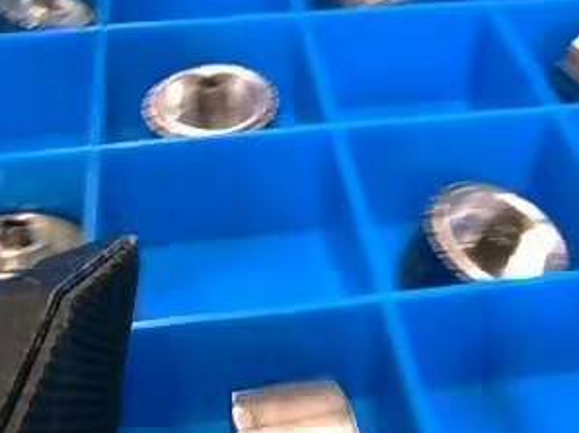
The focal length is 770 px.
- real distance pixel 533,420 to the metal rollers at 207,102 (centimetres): 10.7
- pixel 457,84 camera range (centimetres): 22.2
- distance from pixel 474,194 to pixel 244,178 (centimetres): 5.2
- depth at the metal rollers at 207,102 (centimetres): 19.6
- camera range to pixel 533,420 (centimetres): 15.7
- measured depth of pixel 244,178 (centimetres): 17.8
